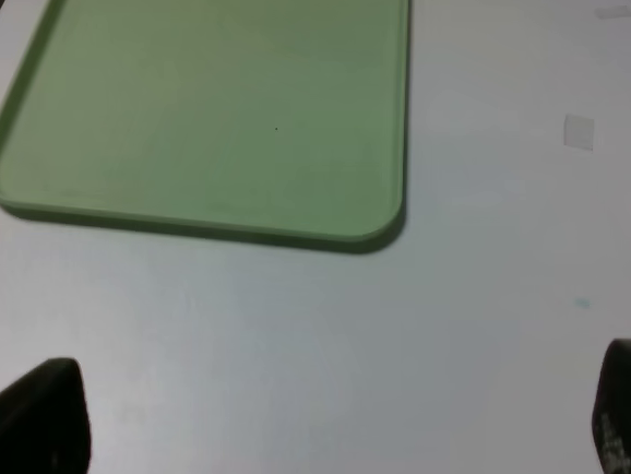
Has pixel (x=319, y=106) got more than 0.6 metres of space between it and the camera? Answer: Nope
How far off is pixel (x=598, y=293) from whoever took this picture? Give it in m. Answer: 0.396
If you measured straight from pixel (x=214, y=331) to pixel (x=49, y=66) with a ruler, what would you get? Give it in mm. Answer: 231
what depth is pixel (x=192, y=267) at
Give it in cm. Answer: 39.0
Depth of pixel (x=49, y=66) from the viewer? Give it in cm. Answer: 46.0
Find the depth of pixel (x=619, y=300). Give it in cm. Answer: 39.5
